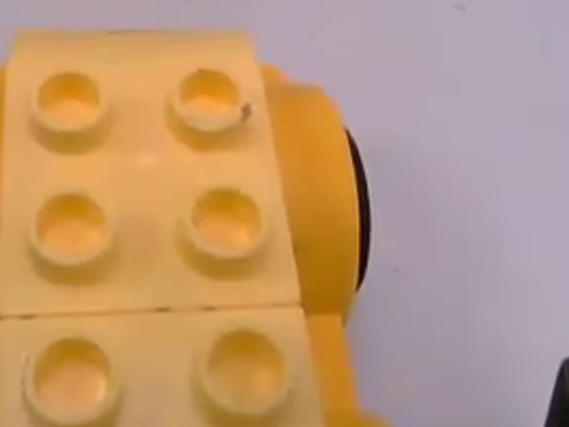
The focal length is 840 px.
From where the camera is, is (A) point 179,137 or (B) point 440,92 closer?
(A) point 179,137

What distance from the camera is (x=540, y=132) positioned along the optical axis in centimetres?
15.9

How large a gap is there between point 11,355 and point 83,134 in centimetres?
2.5

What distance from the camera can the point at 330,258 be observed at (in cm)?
10.5

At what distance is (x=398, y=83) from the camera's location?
0.522 ft

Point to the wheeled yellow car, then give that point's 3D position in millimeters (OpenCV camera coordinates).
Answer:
(145, 266), at (-15, 6, 89)

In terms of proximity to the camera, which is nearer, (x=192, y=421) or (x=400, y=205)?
(x=192, y=421)

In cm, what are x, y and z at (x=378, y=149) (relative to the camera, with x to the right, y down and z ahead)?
(1.6, -1.1, 15.1)

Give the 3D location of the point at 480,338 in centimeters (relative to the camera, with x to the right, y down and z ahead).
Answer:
(2.9, 1.9, 13.6)

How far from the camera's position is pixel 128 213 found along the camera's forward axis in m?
0.091

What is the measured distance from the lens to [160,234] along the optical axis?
0.297ft

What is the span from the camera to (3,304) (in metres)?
0.084

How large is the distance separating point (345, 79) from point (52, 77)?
74 millimetres

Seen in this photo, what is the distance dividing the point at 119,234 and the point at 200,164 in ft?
0.041

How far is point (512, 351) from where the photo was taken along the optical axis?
13.6 cm

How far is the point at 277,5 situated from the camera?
0.538 ft

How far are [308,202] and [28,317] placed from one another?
37mm

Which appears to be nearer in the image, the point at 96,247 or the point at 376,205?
the point at 96,247
